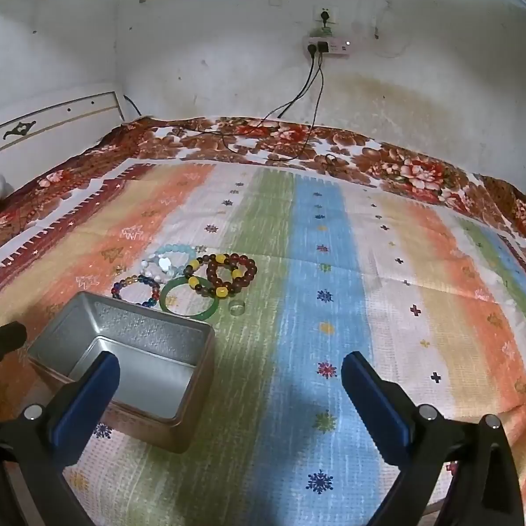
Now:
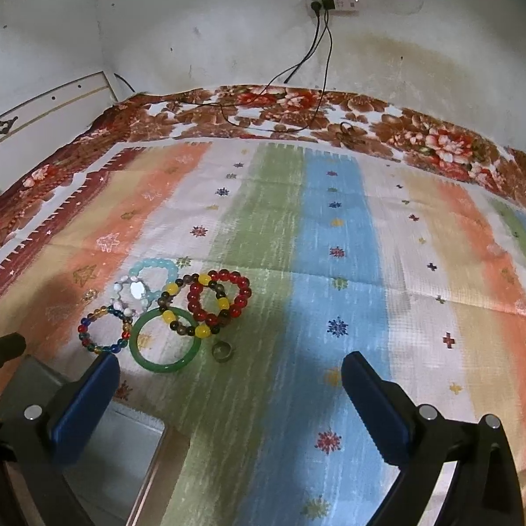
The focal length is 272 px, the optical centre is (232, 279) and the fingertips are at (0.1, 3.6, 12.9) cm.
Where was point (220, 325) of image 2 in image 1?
[234, 291]
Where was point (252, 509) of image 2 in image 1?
[271, 424]
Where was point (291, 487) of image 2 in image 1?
[302, 403]
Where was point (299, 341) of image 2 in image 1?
[296, 304]
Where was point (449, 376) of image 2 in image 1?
[419, 335]
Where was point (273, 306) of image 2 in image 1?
[274, 280]
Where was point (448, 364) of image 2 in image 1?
[417, 327]
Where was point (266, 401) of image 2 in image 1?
[275, 343]
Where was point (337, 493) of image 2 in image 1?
[340, 409]
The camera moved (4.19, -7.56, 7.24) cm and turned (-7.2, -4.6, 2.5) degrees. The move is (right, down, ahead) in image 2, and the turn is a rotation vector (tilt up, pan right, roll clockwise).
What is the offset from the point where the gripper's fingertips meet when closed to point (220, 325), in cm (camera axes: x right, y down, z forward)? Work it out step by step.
Match in image 1: (234, 291)
Lens distortion: small
With the camera's turn undone = (234, 291) rotated by (7.2, 4.6, -2.5) degrees = (256, 256)
Shift in y = 256 - 325 = -69 px
Pixels from centre = 256 - 279 = -23 px
Depth = (focal length * move down - pixels from centre * move ahead) / shift = (272 * (-7.56) - (-23) * 7.24) / (-69) = (-2056.32 - (-166.52)) / (-69) = -1889.8 / (-69) = 27.4 cm
Right of the camera = (x - centre x) * depth / focal length = (220 - 232) * 27.4 / 272 = -1.2 cm
Down from the camera = (y - centre y) * depth / focal length = (325 - 279) * 27.4 / 272 = 4.6 cm
Offset = (right, down, depth) - fingertips = (-1.2, 4.6, 27.4) - (0.1, 3.6, 12.9) = (-1.3, 1.0, 14.5) cm
Between the fingers? no
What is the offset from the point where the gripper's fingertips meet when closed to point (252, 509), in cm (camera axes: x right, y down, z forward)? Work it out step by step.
Match in image 1: (271, 424)
Lens distortion: too large to triangulate
Depth by eye ~ 14.9 cm
Right of the camera ~ 1.5 cm
Down from the camera ~ 17.3 cm
Offset = (right, down, depth) - fingertips = (1.5, 17.3, 14.9) - (0.1, 3.6, 12.9) = (1.4, 13.7, 2.0) cm
Between the fingers? no
